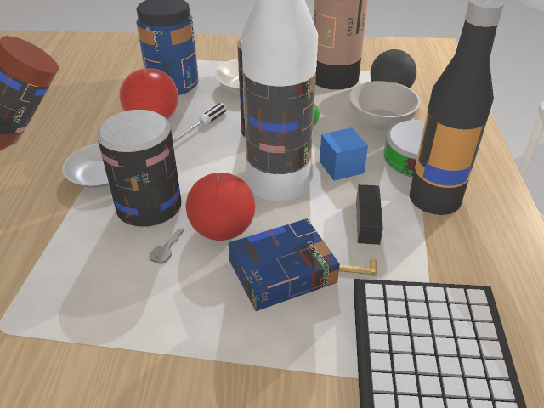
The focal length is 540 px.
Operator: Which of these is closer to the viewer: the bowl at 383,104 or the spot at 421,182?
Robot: The spot at 421,182 is in front.
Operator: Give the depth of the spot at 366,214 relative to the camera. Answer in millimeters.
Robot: 576 mm from the camera.
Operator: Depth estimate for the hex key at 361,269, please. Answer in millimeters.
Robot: 545 mm or so.
